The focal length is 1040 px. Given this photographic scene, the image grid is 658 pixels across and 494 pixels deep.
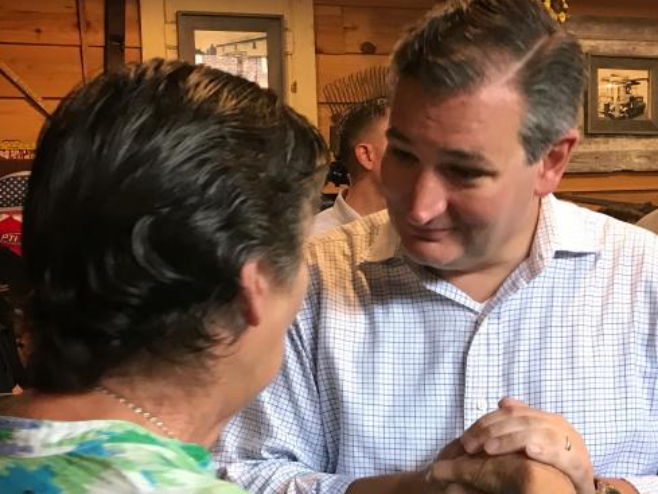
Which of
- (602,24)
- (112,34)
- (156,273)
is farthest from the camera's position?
(602,24)

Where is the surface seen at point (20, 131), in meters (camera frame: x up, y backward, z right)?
(0.50, -4.62, -1.34)

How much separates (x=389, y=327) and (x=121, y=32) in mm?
3604

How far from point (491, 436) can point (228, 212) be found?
0.46 m

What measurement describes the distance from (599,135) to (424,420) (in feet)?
15.0

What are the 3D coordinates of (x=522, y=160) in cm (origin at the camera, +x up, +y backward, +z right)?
(11, -139, 26)

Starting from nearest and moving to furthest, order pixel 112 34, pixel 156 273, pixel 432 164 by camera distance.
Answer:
1. pixel 156 273
2. pixel 432 164
3. pixel 112 34

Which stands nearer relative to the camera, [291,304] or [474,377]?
[291,304]

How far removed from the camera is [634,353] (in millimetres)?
1396

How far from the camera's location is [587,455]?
1.18 m

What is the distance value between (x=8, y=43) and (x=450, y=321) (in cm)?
367

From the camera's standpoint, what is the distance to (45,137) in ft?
2.93

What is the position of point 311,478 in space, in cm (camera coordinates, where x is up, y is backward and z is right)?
(-30, -134, -2)

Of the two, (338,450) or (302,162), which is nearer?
(302,162)

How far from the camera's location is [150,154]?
2.80ft

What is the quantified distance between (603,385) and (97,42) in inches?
151

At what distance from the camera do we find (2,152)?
4.52 meters

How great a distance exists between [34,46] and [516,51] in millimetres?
3666

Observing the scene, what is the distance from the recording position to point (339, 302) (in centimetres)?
146

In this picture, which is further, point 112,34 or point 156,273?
point 112,34

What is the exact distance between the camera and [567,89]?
1.42 meters

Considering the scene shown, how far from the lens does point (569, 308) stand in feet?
4.64

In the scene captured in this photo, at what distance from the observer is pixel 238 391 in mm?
947
